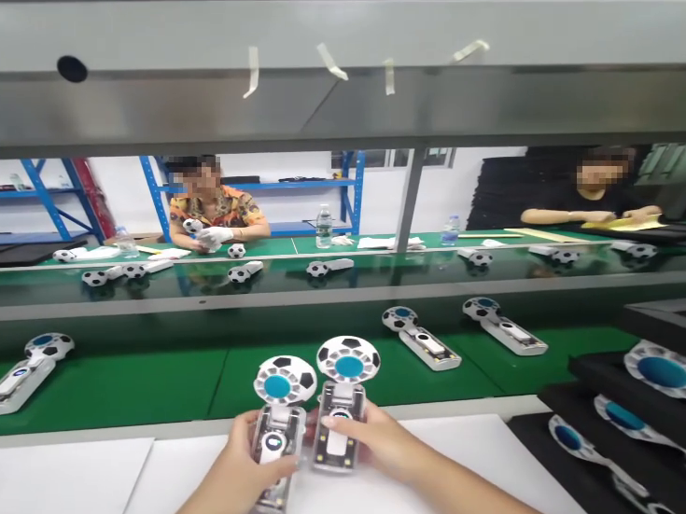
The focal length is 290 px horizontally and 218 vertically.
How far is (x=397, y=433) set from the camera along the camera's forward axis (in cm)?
28.2

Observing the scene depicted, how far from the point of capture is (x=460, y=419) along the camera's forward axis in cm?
36.4

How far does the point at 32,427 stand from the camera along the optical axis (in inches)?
11.92

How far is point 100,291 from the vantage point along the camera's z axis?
758mm

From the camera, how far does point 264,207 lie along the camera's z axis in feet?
11.632

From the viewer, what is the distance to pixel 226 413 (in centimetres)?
34.6

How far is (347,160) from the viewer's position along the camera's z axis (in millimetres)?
3540
